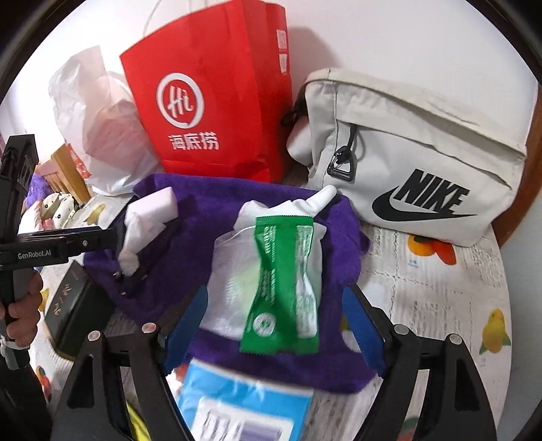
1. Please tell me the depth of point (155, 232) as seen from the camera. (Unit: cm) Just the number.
25.8
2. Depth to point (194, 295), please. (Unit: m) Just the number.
0.092
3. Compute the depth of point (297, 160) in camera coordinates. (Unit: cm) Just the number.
26.6
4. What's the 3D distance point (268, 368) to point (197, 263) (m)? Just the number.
0.151
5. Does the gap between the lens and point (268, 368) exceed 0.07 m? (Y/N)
Y
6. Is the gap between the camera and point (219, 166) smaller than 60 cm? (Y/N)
Y
